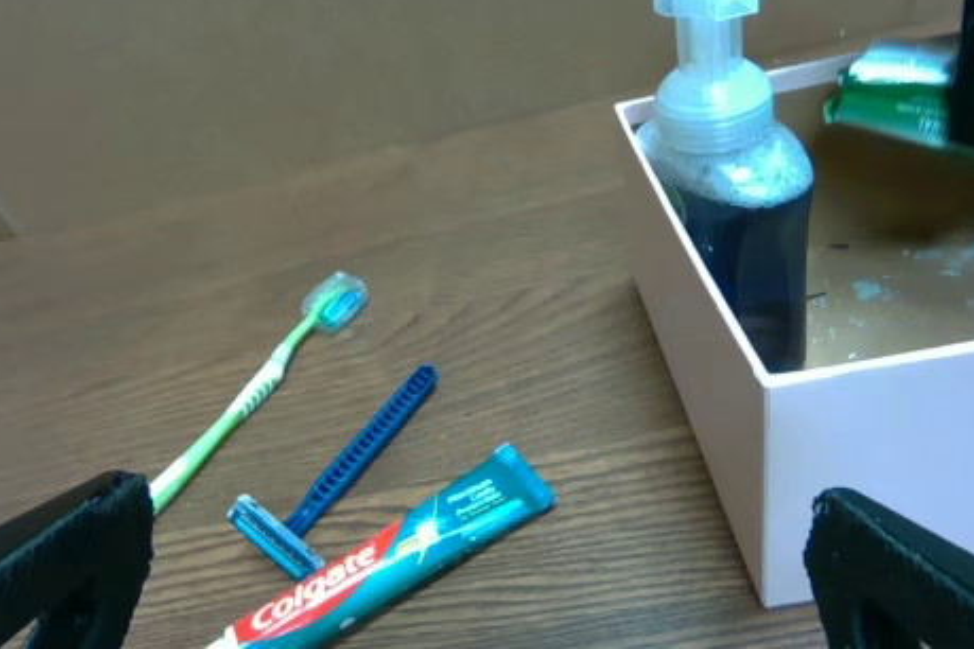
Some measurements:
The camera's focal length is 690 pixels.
1. How far ahead of your fingertips is the box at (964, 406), counting only the way the gripper faces in inches? No need to be exact. Just the number.
3
2. The bottle — how far ahead of the fingertips along the approach axis in inches? No need to be exact. Just the number.
7
3. Measure the sideways offset of the bottle from the jaws. I need it in inches. No need to be exact. Just the number. Positive means left.
-4
4. Tell me which way, left or right, the TCP should go for the box.
right
